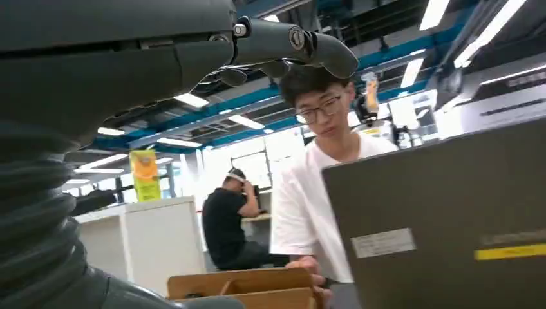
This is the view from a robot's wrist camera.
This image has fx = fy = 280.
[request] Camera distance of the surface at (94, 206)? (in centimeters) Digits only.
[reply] 65.1
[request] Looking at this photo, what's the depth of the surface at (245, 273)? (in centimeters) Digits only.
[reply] 29.9
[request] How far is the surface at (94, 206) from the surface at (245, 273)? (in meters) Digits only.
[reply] 0.535
